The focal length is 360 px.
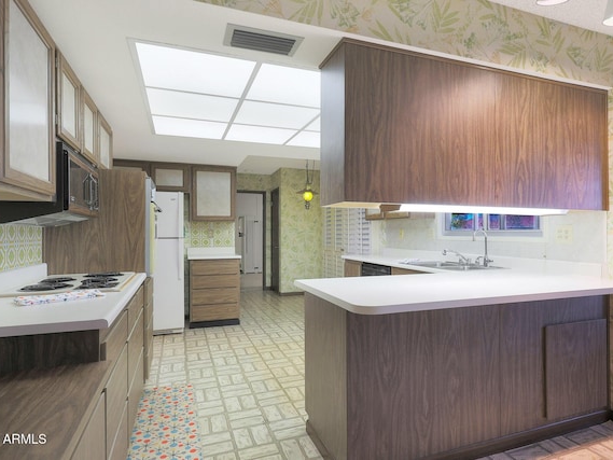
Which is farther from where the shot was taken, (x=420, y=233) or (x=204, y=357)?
(x=420, y=233)

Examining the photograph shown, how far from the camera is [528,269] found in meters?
2.90

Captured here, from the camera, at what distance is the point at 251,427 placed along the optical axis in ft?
7.44

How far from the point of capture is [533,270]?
9.33 ft

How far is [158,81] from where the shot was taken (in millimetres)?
2513

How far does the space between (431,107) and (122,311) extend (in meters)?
1.93

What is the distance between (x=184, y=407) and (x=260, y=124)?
2478 mm

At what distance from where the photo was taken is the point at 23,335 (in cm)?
128

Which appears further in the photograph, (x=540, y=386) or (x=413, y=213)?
(x=413, y=213)

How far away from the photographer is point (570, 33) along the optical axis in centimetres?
216

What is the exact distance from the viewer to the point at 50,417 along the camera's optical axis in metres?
0.96

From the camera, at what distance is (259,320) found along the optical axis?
16.4 feet

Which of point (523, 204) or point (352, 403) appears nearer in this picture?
point (352, 403)

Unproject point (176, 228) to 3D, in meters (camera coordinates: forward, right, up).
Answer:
(4.34, -1.56, 0.01)

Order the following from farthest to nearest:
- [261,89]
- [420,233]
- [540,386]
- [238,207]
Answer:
[238,207] > [420,233] > [261,89] > [540,386]

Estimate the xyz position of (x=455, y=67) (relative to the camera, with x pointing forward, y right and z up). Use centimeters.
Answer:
(196, 82, 89)

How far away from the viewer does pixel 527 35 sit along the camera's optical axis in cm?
204

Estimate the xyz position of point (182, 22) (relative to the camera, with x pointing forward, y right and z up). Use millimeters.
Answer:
(1645, -563, 946)

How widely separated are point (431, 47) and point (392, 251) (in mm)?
3326

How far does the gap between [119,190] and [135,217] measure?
25 cm

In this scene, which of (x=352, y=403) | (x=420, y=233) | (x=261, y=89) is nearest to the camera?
(x=352, y=403)

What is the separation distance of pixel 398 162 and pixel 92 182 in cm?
211

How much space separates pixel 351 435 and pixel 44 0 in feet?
7.77
